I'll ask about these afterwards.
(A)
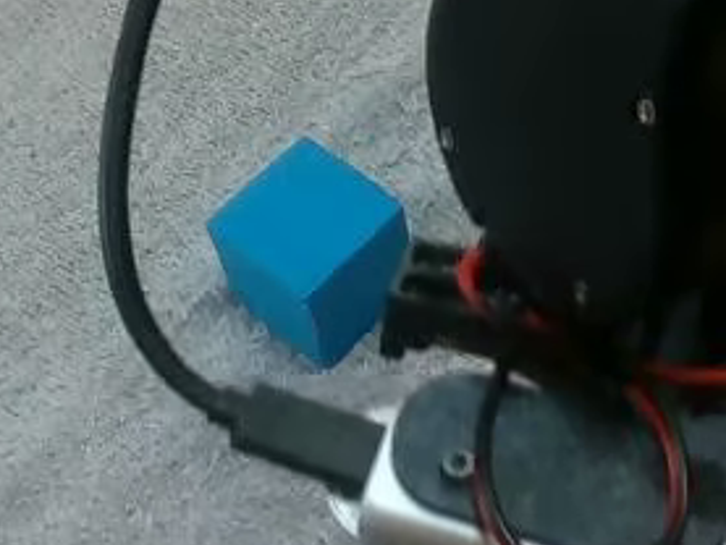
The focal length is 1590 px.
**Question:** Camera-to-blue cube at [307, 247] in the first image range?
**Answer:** 42.2cm.

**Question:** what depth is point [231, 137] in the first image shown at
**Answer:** 49.9cm.

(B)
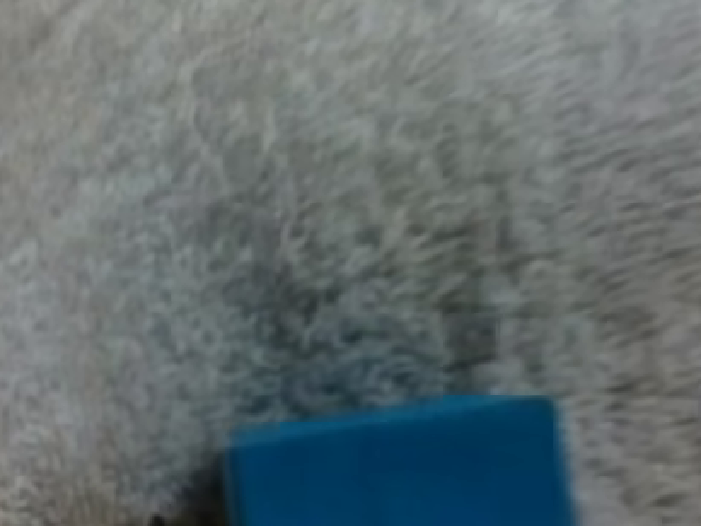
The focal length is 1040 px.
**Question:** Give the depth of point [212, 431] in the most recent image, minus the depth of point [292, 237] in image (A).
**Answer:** -27.8cm.

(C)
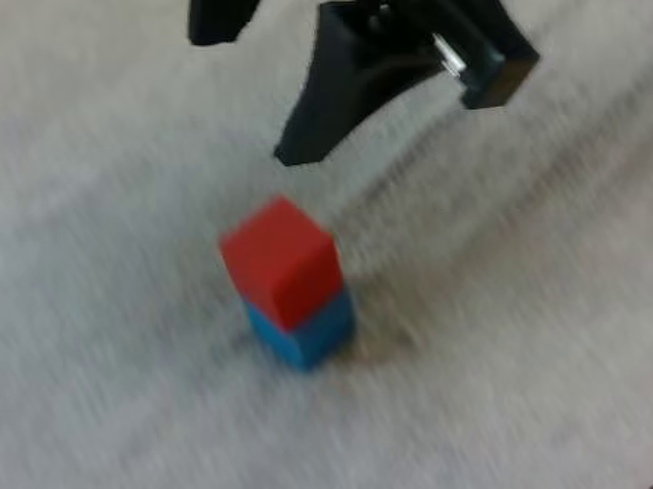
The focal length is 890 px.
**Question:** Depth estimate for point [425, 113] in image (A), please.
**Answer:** 49.4cm.

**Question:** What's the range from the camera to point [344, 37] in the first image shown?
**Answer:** 51.4cm.

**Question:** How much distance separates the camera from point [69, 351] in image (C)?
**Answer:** 47.7cm.

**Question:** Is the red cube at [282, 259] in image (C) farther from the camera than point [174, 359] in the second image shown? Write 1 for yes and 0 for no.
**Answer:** 1

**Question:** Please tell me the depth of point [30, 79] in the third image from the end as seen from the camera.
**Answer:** 52.2cm.

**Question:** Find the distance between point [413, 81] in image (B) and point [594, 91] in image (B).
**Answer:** 2.9cm.

